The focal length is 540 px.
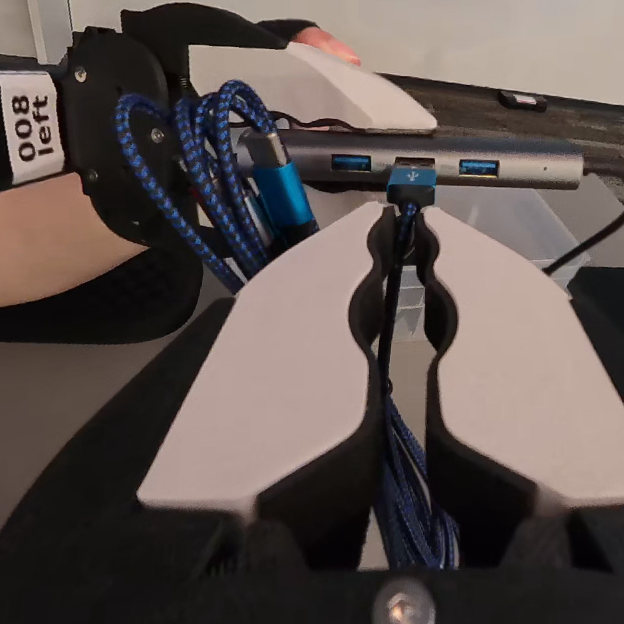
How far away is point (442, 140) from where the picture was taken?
0.163 meters

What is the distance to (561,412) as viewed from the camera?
0.237 feet

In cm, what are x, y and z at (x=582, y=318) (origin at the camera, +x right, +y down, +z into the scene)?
(4.7, 0.1, 8.6)

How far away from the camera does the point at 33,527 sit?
72 mm

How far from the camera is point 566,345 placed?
0.081 meters

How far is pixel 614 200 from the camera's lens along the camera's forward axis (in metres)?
0.707

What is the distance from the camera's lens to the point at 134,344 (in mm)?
463

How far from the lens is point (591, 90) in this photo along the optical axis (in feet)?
9.552

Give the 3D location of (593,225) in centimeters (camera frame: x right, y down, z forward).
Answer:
(37.7, -11.6, 64.9)

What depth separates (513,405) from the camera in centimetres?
7.4

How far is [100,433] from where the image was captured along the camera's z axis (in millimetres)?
81
